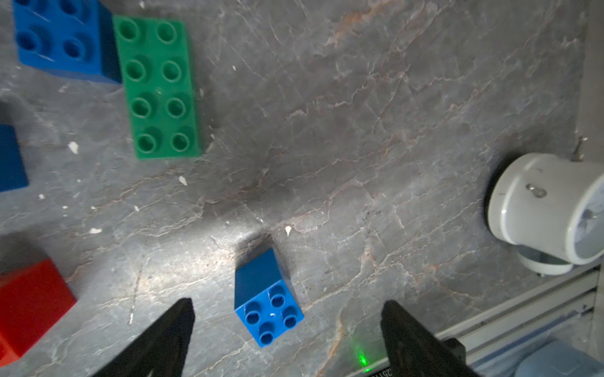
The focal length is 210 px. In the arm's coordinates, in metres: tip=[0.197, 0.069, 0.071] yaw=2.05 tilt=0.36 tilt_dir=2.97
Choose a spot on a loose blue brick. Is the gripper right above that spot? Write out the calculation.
Loose blue brick: at (268, 301)
Spot straight below the gripper: (277, 261)
Gap right in the picture ≈ -0.007 m
Gap up in the picture ≈ -0.017 m
Picture right, in the arm's axes = (cos(yaw), sin(yaw)) = (cos(2.05), sin(2.05)) = (-0.461, 0.887)
Picture up, in the arm's axes = (-sin(yaw), cos(yaw)) = (-0.887, -0.461)
Move = gap right × picture right + gap up × picture up = -0.007 × (-0.461, 0.887) + (-0.017) × (-0.887, -0.461) = (0.018, 0.002) m
Target = tip + move = (0.197, 0.069) + (0.018, 0.002) = (0.215, 0.071) m
Length of the move = √(0.018² + 0.002²) = 0.018 m
Lined up (within 0.02 m)? 0.018 < 0.02, so yes
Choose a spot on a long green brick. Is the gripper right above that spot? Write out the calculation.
Long green brick: at (160, 88)
Spot straight below the gripper: (277, 261)
Gap right in the picture ≈ -0.060 m
Gap up in the picture ≈ 0.094 m
Picture right, in the arm's axes = (cos(yaw), sin(yaw)) = (cos(2.05), sin(2.05)) = (-0.461, 0.887)
Picture up, in the arm's axes = (-sin(yaw), cos(yaw)) = (-0.887, -0.461)
Move = gap right × picture right + gap up × picture up = -0.060 × (-0.461, 0.887) + 0.094 × (-0.887, -0.461) = (-0.056, -0.097) m
Target = tip + move = (0.197, 0.069) + (-0.056, -0.097) = (0.141, -0.028) m
Length of the move = √((-0.056)² + (-0.097)²) = 0.112 m
Lined up (within 0.02 m)? 0.112 ≥ 0.02, so no
